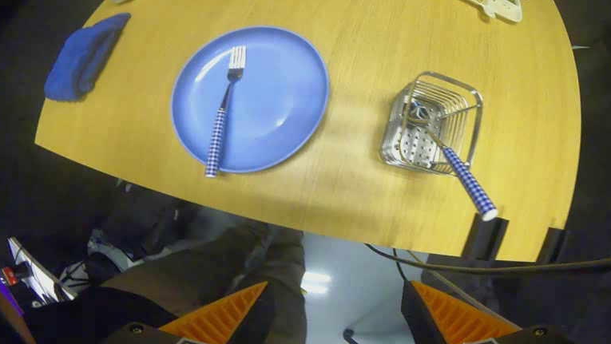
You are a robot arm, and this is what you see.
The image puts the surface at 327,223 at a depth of 315 millimeters.
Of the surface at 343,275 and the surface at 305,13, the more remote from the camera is the surface at 343,275.
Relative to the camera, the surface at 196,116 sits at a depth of 314 millimeters.
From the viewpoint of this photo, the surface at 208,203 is 326 millimeters away.
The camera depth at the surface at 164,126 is 329 millimeters.
